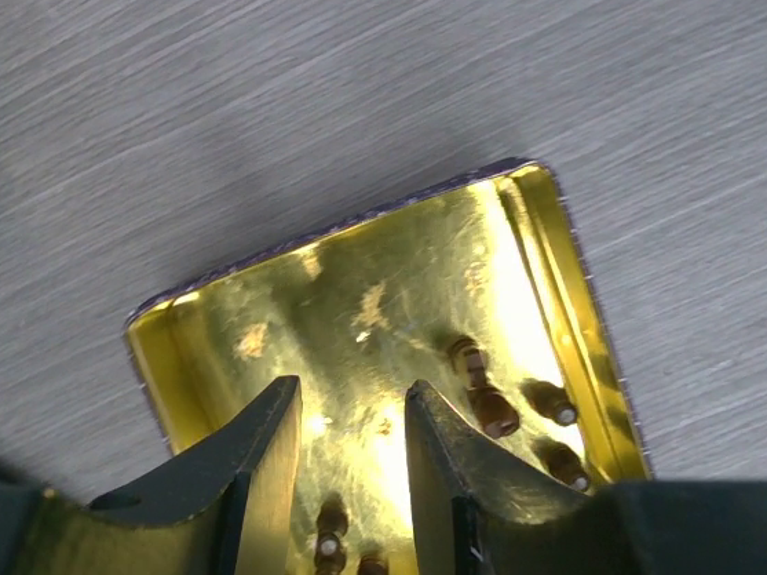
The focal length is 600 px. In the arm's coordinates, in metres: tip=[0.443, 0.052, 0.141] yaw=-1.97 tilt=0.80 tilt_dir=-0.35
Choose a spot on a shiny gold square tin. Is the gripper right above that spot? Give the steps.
Shiny gold square tin: at (340, 312)
Where the gripper would land: (368, 339)
Offset right in the picture ≈ -0.013 m
Offset up in the picture ≈ 0.013 m
Picture right, in the arm's axes = (cos(yaw), sin(yaw)) = (cos(-1.97), sin(-1.97)) = (-0.389, -0.921)
Picture up, in the arm's axes = (-sin(yaw), cos(yaw)) = (0.921, -0.389)
Move = offset right × picture right + offset up × picture up = -0.013 × (-0.389, -0.921) + 0.013 × (0.921, -0.389) = (0.017, 0.007) m
Goal = tip + move = (0.443, 0.052) + (0.017, 0.007) = (0.460, 0.059) m
Distance to move = √(0.017² + 0.007²) = 0.018 m
Lined up (within 0.02 m)? 0.018 < 0.02, so yes
